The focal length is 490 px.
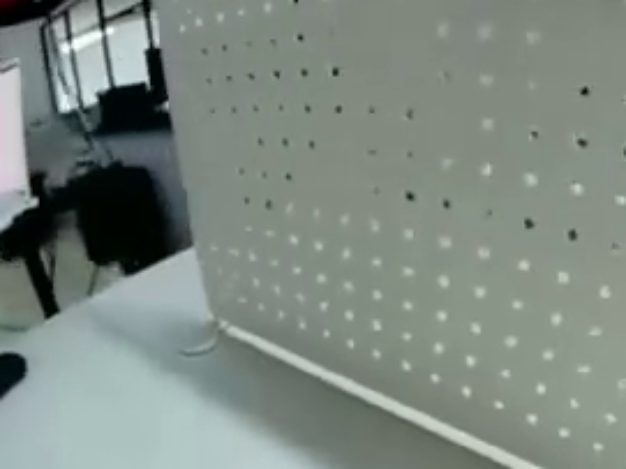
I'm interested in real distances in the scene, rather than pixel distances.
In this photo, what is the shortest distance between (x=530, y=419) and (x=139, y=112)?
309.4cm

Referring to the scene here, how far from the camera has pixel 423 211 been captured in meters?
0.303

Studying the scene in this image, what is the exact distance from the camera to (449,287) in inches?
12.08

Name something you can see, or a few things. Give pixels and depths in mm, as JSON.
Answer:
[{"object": "white perforated mounting plate", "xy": [580, 243], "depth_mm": 238}]

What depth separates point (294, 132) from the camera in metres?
0.351

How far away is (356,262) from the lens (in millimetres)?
354

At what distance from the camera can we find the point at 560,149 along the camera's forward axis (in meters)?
0.232

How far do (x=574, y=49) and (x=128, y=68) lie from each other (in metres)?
5.710

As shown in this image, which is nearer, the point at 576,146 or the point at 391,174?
the point at 576,146

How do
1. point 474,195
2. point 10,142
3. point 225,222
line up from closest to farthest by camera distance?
point 474,195 < point 225,222 < point 10,142

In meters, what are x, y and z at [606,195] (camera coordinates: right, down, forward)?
(0.150, -0.028, 0.221)

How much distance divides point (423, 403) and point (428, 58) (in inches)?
9.71

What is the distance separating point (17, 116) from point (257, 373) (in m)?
0.593

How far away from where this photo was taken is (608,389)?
0.803 ft

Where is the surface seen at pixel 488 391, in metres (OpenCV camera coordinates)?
(0.122, 0.103, 0.308)

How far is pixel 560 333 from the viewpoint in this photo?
26.0 centimetres

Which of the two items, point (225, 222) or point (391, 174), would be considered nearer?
point (391, 174)

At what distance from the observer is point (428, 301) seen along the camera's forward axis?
0.321 metres
